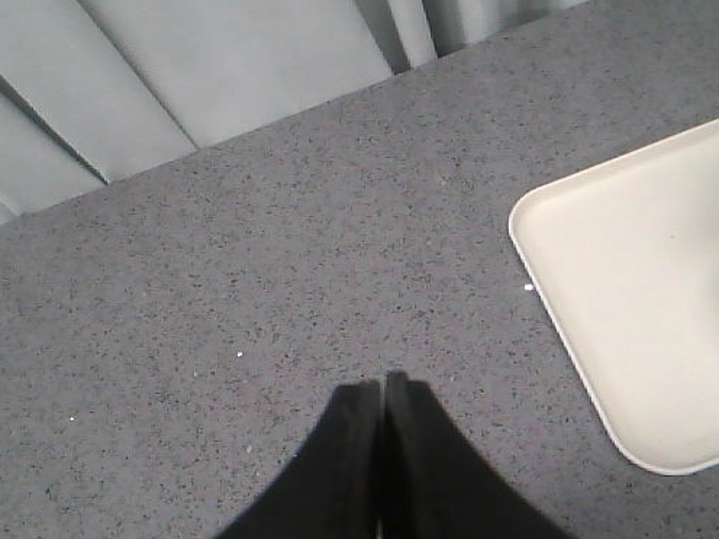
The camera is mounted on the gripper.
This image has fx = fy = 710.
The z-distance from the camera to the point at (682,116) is 53 cm.
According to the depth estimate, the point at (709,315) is 44 cm from the camera.
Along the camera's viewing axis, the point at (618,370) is 44 cm out.
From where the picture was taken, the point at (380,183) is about 58 cm away.
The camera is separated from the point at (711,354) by 43 cm.
